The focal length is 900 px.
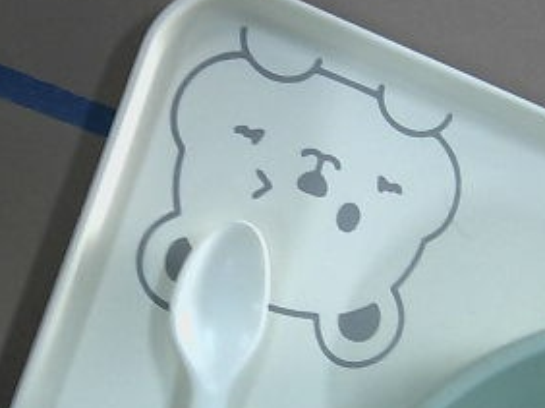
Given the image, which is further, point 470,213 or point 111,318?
point 470,213

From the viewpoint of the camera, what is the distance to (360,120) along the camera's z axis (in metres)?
0.321

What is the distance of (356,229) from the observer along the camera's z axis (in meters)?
0.321

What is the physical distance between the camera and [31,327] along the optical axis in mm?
282

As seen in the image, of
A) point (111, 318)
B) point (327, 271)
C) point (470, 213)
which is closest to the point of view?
point (111, 318)

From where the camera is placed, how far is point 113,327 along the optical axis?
289 mm

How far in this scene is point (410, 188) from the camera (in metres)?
0.328

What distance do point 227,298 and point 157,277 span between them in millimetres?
24

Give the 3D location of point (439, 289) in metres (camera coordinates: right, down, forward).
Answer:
(0.060, 0.031, 0.333)

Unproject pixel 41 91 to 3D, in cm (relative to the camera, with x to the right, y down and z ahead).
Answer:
(-7.4, -3.6, 28.4)

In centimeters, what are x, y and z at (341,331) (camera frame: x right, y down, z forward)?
(2.4, 4.5, 31.9)

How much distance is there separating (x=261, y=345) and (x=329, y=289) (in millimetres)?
31

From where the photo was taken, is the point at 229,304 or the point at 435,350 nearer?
the point at 229,304

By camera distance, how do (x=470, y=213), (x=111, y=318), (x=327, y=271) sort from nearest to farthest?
1. (x=111, y=318)
2. (x=327, y=271)
3. (x=470, y=213)

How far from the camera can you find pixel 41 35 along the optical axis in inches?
11.19

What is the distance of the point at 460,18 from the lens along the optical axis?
33.8 cm

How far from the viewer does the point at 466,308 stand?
1.107 ft

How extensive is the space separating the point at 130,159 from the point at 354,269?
9.0 centimetres

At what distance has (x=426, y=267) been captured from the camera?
33.1 cm

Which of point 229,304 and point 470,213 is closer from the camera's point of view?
point 229,304

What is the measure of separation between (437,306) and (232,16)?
0.128 metres

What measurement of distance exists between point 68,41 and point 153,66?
0.029m

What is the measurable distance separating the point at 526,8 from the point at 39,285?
20.7cm
